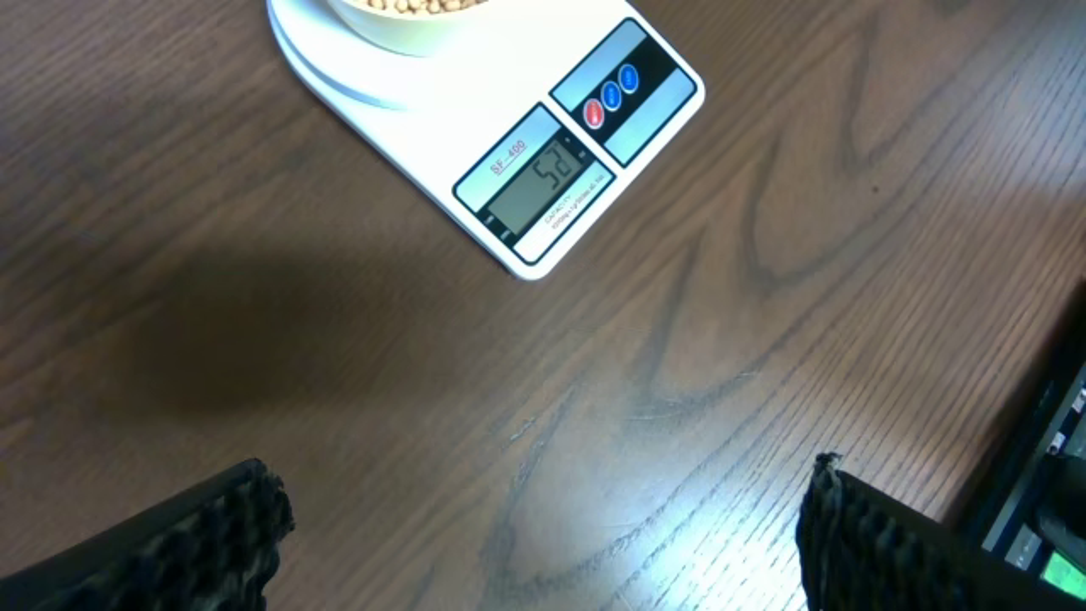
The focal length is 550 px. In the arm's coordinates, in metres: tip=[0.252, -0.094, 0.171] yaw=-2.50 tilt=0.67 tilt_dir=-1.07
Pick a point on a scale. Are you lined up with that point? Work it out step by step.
Scale: pixel (521, 121)
Going straight down, the gripper lands at: (504, 452)
Error right in the picture ~ 0.003 m
Error up in the picture ~ 0.163 m
Picture right, in the arm's axes = (cos(yaw), sin(yaw)) = (cos(-2.50), sin(-2.50)) = (-0.801, -0.598)
Picture up, in the arm's axes = (-sin(yaw), cos(yaw)) = (0.598, -0.801)
Move = error right * picture right + error up * picture up = 0.003 * (-0.801, -0.598) + 0.163 * (0.598, -0.801) = (0.095, -0.132) m
Goal = tip + move = (0.252, -0.094) + (0.095, -0.132) = (0.347, -0.226) m
Length of the move = sqrt(0.095**2 + (-0.132)**2) = 0.163 m
Lined up (within 0.02 m)? 0.163 >= 0.02, so no
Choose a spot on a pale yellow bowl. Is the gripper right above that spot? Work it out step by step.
Pale yellow bowl: pixel (413, 34)
Going straight down, the gripper lands at: (504, 452)
Error right in the picture ~ -0.047 m
Error up in the picture ~ 0.175 m
Picture right, in the arm's axes = (cos(yaw), sin(yaw)) = (cos(-2.50), sin(-2.50)) = (-0.801, -0.598)
Picture up, in the arm's axes = (-sin(yaw), cos(yaw)) = (0.598, -0.801)
Move = error right * picture right + error up * picture up = -0.047 * (-0.801, -0.598) + 0.175 * (0.598, -0.801) = (0.142, -0.112) m
Goal = tip + move = (0.252, -0.094) + (0.142, -0.112) = (0.394, -0.206) m
Length of the move = sqrt(0.142**2 + (-0.112)**2) = 0.181 m
Lined up (within 0.02 m)? 0.181 >= 0.02, so no
